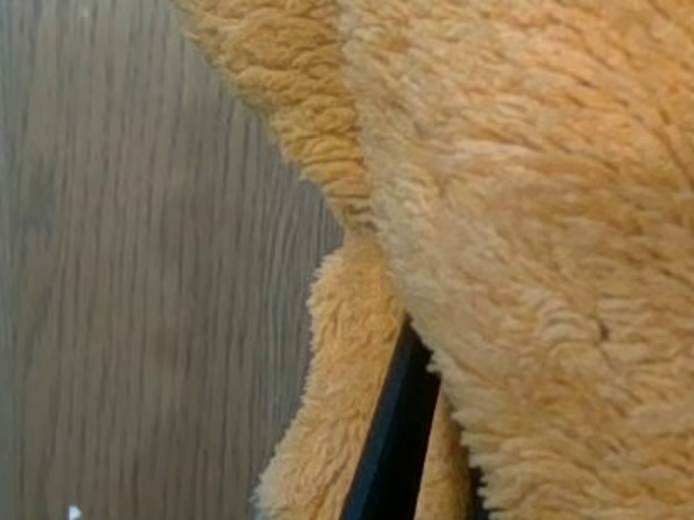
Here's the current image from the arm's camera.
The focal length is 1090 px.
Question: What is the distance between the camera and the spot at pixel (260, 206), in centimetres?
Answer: ~54.9 cm.

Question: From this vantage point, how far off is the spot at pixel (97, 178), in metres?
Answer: ~0.561 m.

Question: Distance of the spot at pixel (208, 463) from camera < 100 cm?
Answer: Yes.

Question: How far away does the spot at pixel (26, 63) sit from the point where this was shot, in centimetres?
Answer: ~56.1 cm.

